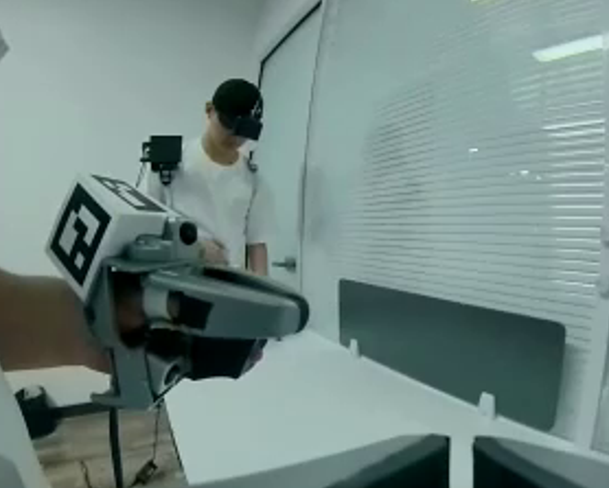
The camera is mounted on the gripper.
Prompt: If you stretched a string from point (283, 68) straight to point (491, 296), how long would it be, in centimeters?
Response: 175.2cm.

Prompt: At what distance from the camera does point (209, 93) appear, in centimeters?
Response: 238.6cm.

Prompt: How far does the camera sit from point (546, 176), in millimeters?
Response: 506mm.

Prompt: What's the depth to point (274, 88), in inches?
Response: 77.7in.

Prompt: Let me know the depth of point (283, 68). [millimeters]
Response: 1877mm.

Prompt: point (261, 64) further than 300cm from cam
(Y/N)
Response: N.

